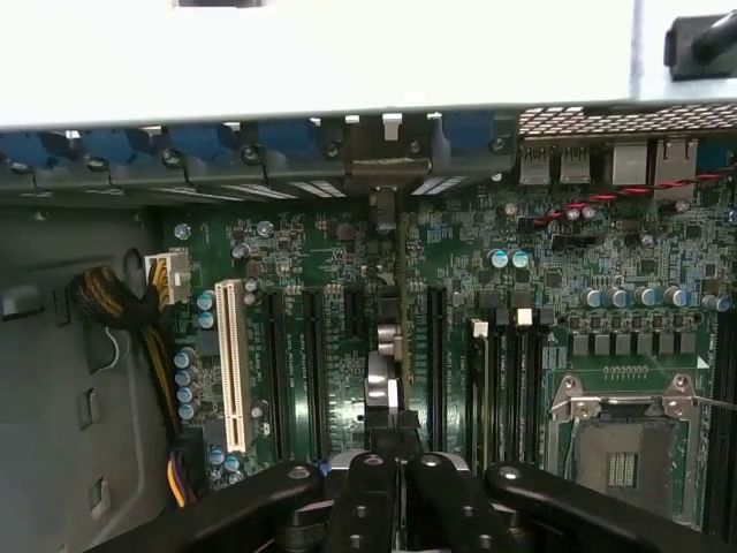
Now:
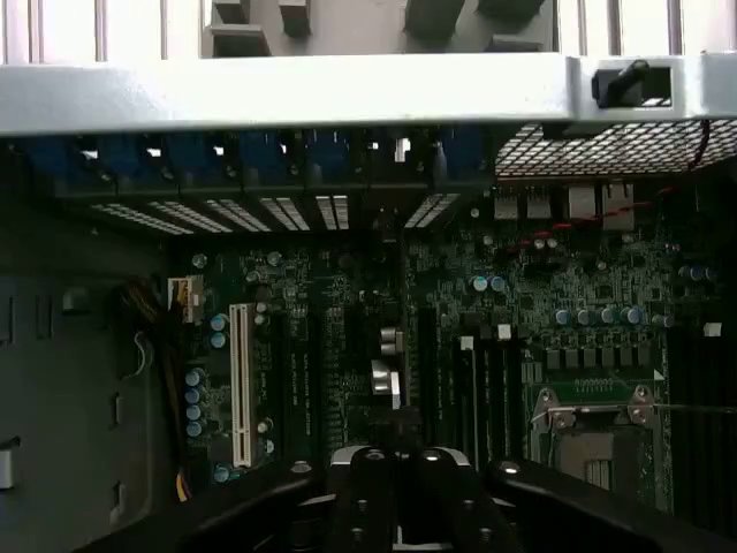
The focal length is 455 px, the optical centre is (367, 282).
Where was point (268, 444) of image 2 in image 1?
[265, 426]
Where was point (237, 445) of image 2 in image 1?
[231, 430]
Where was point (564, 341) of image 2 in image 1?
[595, 324]
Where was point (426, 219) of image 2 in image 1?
[435, 190]
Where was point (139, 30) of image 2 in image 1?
out of view
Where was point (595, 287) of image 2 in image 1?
[637, 262]
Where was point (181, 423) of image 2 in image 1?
[173, 405]
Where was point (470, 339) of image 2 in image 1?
[484, 325]
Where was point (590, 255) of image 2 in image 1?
[633, 224]
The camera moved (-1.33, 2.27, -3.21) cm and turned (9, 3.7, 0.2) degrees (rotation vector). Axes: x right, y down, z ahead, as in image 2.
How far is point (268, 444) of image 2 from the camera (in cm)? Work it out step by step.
Match in image 1: (265, 426)
Lens distortion: small
Without the rotation = (265, 426) rotated by (-9, -3.7, -0.2) degrees = (226, 513)
Shift in y = 513 - 444 = 69 px
Pixels from centre = 513 - 282 = 231 px
Depth = (focal length * move down - pixels from centre * move ahead) / shift = (455 * 2.27 - 231 * (-3.21)) / 69 = (1032.85 - (-741.51)) / 69 = 1774.36 / 69 = 25.7 cm
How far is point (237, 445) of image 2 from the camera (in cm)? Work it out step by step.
Match in image 1: (231, 430)
Lens distortion: small
Without the rotation = (231, 430) rotated by (-9, -3.7, -0.2) degrees = (188, 519)
Shift in y = 519 - 445 = 74 px
Pixels from centre = 519 - 282 = 237 px
Depth = (focal length * move down - pixels from centre * move ahead) / shift = (455 * 2.27 - 237 * (-3.21)) / 74 = (1032.85 - (-760.77)) / 74 = 1793.62 / 74 = 24.2 cm
